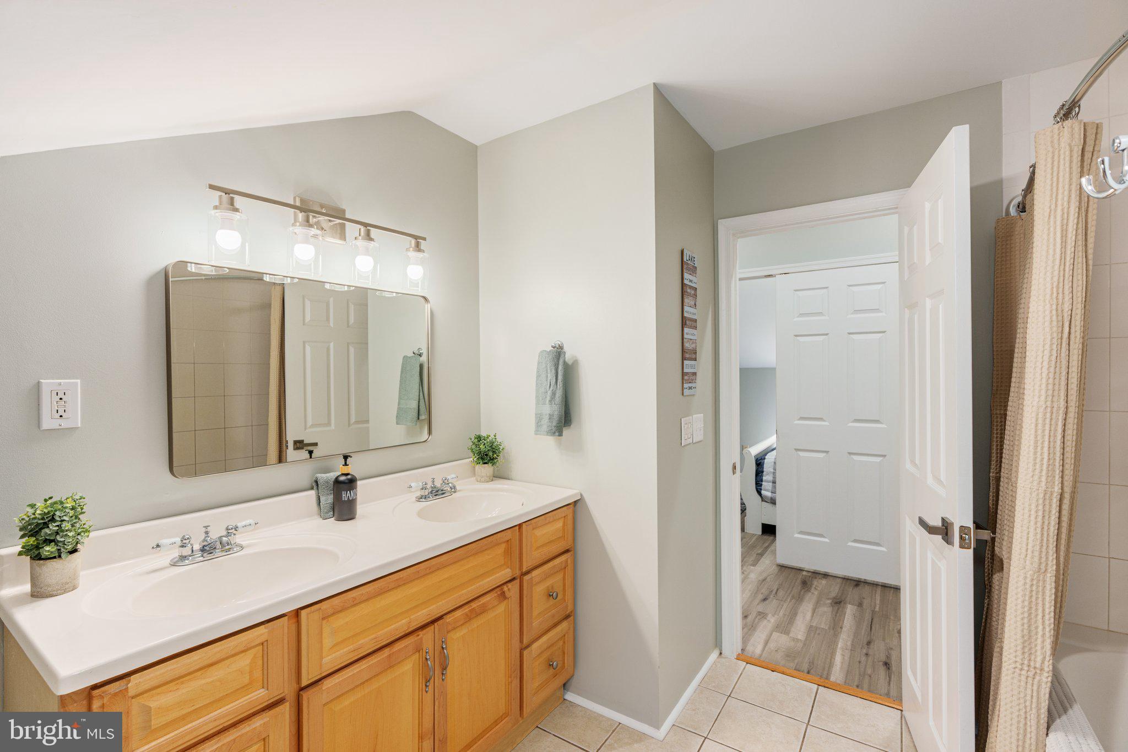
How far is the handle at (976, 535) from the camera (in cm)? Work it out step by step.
Endpoints: (958, 536), (994, 536)
True size ≈ 10.3 cm
Apparent size = 994 - 958 = 36 px
Focal length ≈ 500 px
Depth = focal length * true size / apparent size = 500 * 10.3 / 36 = 143.1 cm
